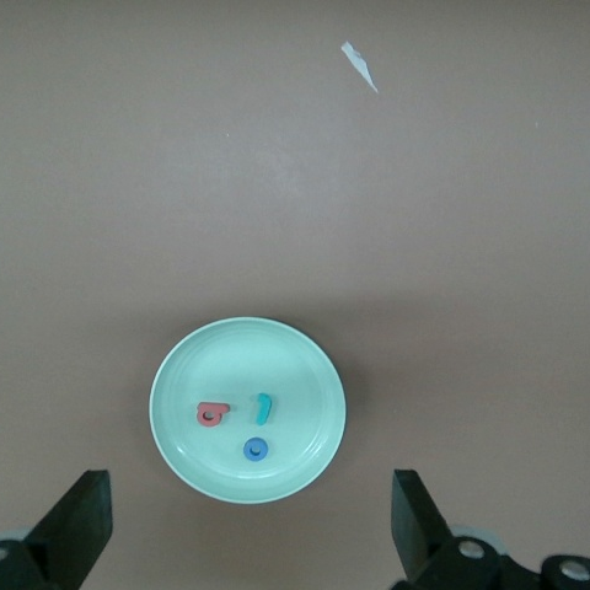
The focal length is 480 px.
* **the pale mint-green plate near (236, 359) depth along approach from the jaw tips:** 33 centimeters
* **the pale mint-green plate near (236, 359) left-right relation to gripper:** left
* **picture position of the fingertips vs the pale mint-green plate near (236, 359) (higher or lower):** lower
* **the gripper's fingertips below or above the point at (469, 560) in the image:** above
